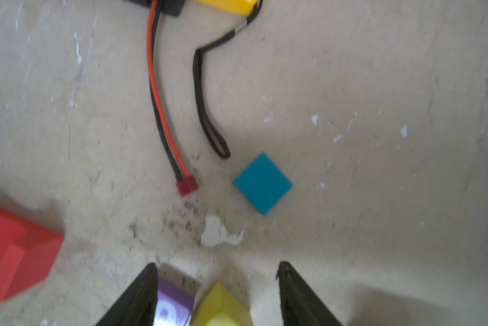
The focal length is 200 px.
* **forward end effector travel left to the purple cube near [173, 309]:** 0.9 centimetres
* **EE-frame delta to the yellow pointed wooden block near [220, 315]:** right 0.3 centimetres, down 3.0 centimetres, back 0.1 centimetres
* **sideways and up-down end effector shift to the purple cube near [173, 309]:** left 2.6 centimetres, down 4.3 centimetres
